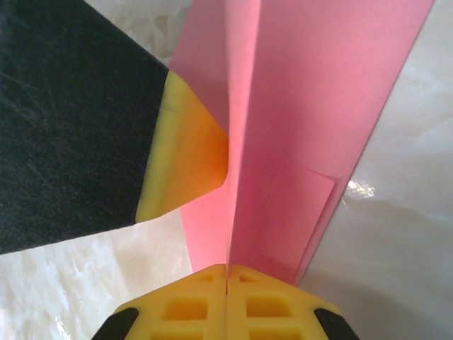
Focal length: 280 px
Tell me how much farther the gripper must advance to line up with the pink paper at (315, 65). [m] 0.029 m.
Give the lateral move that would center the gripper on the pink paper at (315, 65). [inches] 1.1 in right.
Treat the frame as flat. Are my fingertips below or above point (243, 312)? Above.
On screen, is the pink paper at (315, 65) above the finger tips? Yes.
